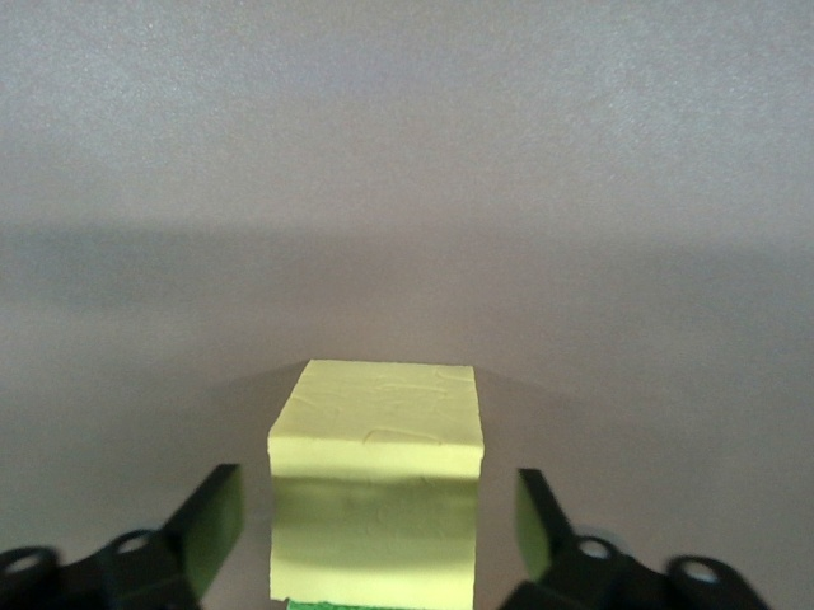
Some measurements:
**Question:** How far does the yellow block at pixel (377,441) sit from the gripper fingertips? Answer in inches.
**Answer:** 1.5 in

